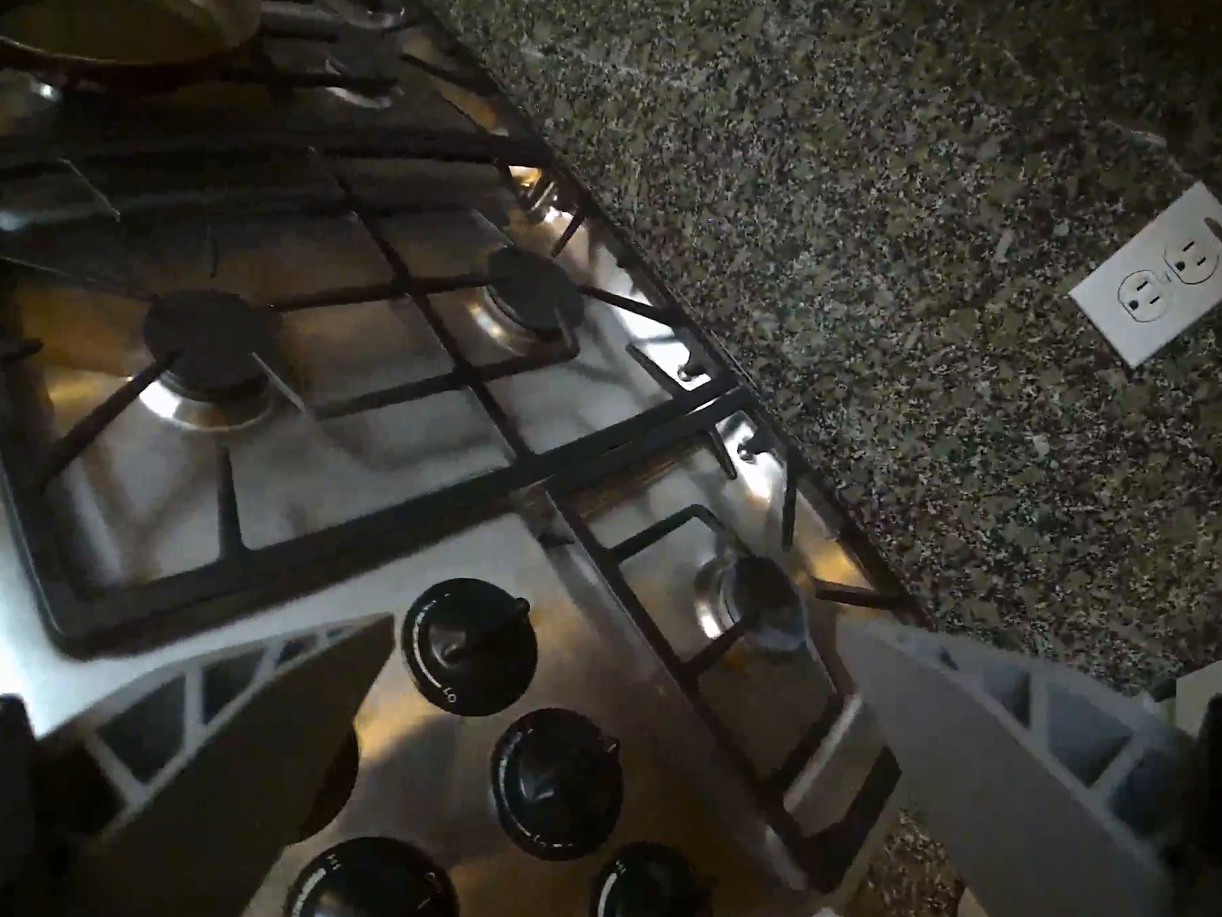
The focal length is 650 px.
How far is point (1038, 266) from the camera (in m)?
0.431
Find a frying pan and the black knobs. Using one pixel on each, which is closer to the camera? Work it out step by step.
Frying pan: at (109, 7), depth ≈ 39.4 cm
Black knobs: at (510, 767), depth ≈ 28.6 cm
Depths: 28.6 < 39.4
Closer: black knobs
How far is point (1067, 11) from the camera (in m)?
0.368
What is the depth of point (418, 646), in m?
0.299
